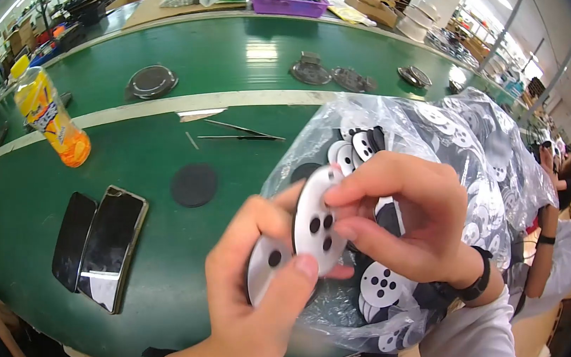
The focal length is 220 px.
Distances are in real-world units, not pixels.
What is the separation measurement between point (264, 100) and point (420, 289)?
365 millimetres

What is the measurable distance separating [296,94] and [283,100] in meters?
0.030

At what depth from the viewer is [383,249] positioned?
104 millimetres

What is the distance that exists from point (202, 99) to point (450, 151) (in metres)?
0.444

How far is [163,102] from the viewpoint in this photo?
325mm

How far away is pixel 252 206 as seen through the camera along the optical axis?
0.103 metres

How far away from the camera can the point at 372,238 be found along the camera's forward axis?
10.5 centimetres

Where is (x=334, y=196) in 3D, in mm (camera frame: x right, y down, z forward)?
(25, 9, 108)

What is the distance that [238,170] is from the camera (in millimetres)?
277

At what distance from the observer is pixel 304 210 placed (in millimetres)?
107

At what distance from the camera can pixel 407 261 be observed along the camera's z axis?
10.3cm

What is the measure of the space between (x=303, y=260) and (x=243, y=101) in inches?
12.36

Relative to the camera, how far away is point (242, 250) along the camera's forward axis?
9.8cm

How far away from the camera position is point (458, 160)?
284 mm

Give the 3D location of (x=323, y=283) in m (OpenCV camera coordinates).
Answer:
(0.044, 0.125, 0.234)

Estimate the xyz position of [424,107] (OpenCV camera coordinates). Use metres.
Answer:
(0.268, -0.133, 0.338)
